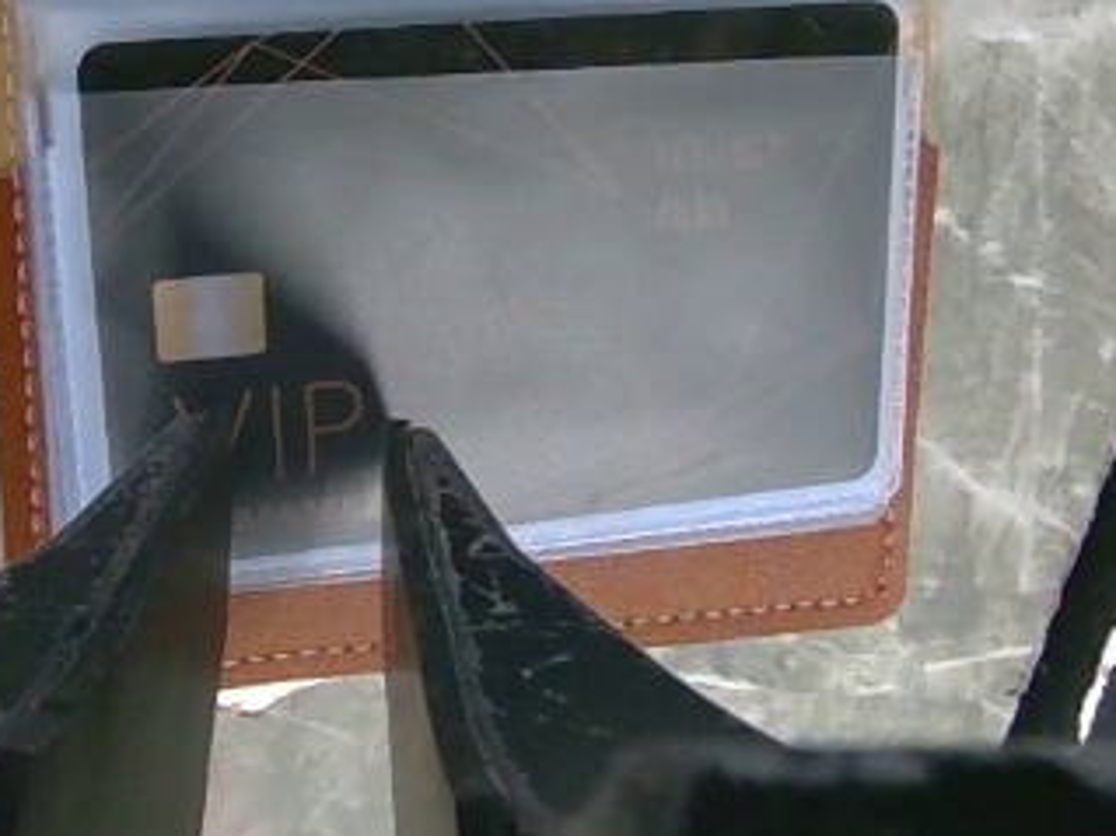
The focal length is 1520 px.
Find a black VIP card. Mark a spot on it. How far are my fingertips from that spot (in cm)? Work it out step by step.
Where the fingertips would meet: at (304, 456), depth ≈ 14.9 cm
Black VIP card: at (519, 232), depth ≈ 15.4 cm
Ahead = object depth − fingertip depth = 15.4 − 14.9 = 0.5 cm
Right of the fingertips ≈ 2.2 cm
Down from the fingertips ≈ -2.2 cm
Straight-line distance = √(ahead² + right² + down²) = √(0.5² + 2.2² + (-2.2)²) = 3.2 cm
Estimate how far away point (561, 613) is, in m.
0.095
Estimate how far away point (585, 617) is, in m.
0.095
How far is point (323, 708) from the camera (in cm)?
18.8
